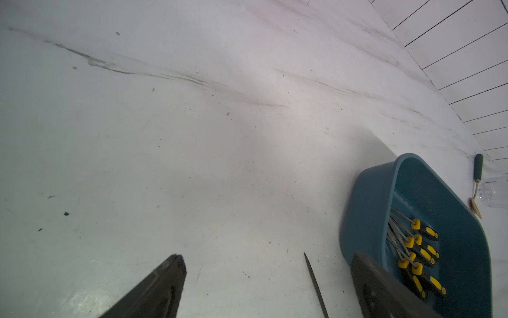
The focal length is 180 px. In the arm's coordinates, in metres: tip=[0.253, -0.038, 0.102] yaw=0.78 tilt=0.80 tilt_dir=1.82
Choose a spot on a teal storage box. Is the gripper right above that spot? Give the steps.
Teal storage box: at (404, 189)
Going straight down, the gripper lands at: (219, 232)
Gap right in the image ≈ 0.284 m
Gap up in the image ≈ 0.043 m
Image right, in the arm's axes = (cos(yaw), sin(yaw)) = (cos(0.78), sin(0.78)) = (0.711, 0.703)
Image up, in the arm's axes = (-sin(yaw), cos(yaw)) = (-0.703, 0.711)
Move = gap right × image right + gap up × image up = 0.284 × (0.711, 0.703) + 0.043 × (-0.703, 0.711) = (0.172, 0.230) m
Goal = tip + move = (0.253, -0.038) + (0.172, 0.230) = (0.425, 0.192) m
Distance to move = √(0.172² + 0.230²) = 0.287 m
Lined up (within 0.02 m)? 0.287 ≥ 0.02, so no
